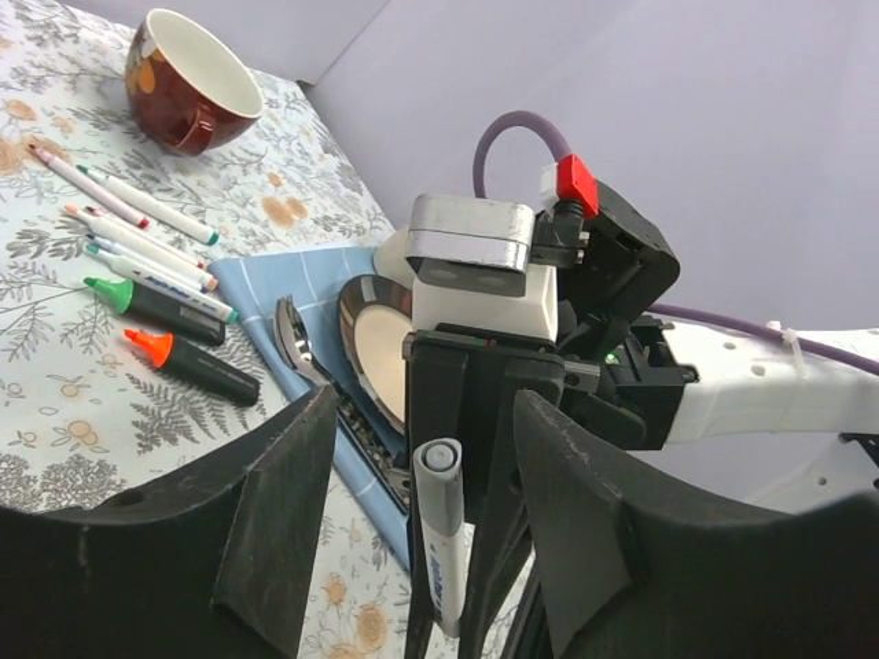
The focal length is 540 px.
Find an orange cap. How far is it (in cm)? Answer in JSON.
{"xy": [157, 346], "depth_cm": 34.6}
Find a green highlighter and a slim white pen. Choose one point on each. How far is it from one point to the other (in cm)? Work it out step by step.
Green highlighter: at (129, 298), depth ~ 34.8 cm
Slim white pen: at (105, 198), depth ~ 38.7 cm
Offset across the image ~ 8.6 cm
Depth offset = 38.7 - 34.8 = 3.9 cm
Distance = sqrt(offset across the image**2 + depth offset**2) = sqrt(8.6**2 + 3.9**2) = 9.4 cm
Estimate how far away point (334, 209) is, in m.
0.672
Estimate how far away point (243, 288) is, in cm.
44.5
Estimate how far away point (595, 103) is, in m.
0.702
